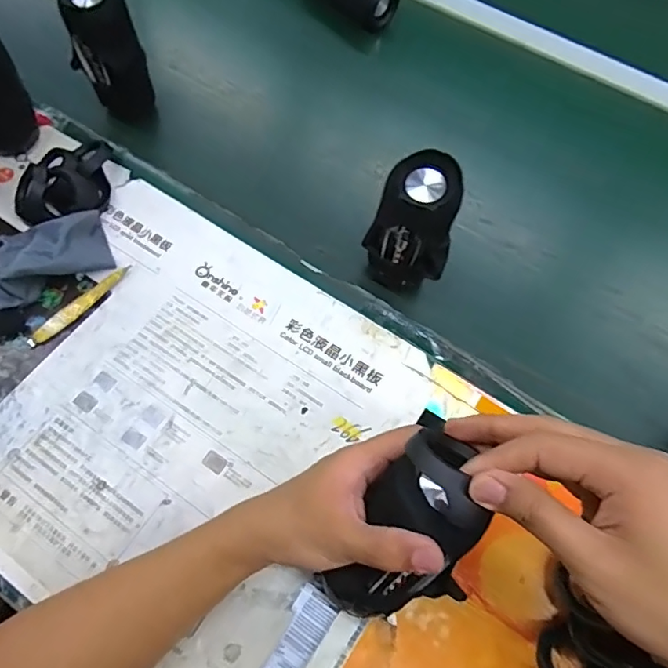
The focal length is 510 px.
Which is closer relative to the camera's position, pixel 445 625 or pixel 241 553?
pixel 241 553

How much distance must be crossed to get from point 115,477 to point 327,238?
631 millimetres

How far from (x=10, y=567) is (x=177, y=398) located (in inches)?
7.35

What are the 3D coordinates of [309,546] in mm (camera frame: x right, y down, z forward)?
(-16, 134, 316)

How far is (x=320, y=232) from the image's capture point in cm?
94.5

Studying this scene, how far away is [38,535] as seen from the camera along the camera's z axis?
1.321ft

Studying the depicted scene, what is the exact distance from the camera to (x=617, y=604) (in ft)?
0.761

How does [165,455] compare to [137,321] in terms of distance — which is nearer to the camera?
[165,455]

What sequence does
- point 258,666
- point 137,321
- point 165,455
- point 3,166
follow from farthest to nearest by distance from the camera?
1. point 3,166
2. point 137,321
3. point 165,455
4. point 258,666

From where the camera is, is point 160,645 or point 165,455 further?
point 165,455

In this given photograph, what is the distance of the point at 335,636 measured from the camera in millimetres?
383

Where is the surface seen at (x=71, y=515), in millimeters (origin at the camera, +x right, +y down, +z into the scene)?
(-221, 153, 410)

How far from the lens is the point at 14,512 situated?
40.7 centimetres

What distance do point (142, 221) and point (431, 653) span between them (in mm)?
493

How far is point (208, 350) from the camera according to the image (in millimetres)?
487

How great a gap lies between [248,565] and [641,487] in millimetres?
236

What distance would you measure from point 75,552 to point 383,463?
0.884 feet

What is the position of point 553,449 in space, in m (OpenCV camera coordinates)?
(0.113, 0.060, 0.266)

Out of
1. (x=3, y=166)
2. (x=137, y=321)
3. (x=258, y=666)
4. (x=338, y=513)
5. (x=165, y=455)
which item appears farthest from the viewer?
(x=3, y=166)

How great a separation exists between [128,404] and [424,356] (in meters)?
0.286

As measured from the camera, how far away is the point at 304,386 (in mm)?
479

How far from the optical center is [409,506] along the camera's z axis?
0.967ft

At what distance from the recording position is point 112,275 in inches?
20.09
